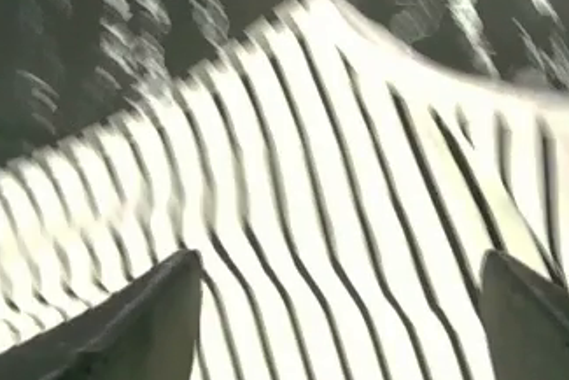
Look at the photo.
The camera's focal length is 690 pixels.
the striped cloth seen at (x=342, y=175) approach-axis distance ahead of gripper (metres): 0.137
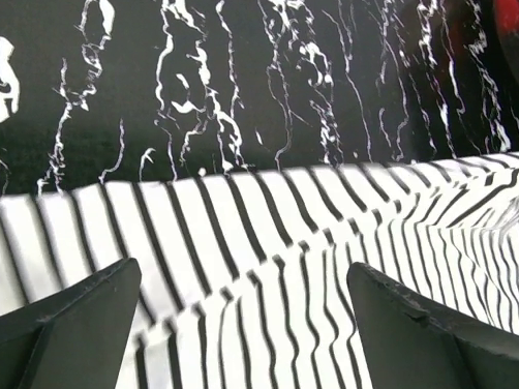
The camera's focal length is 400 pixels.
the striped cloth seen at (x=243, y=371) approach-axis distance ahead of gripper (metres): 0.011
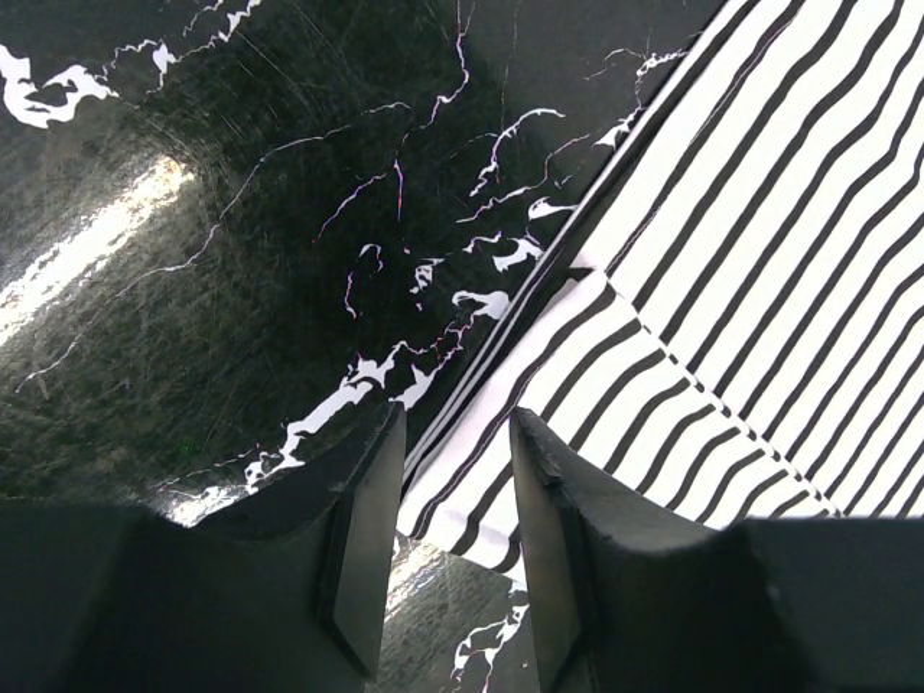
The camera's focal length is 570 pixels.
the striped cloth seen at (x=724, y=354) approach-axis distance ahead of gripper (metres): 0.062
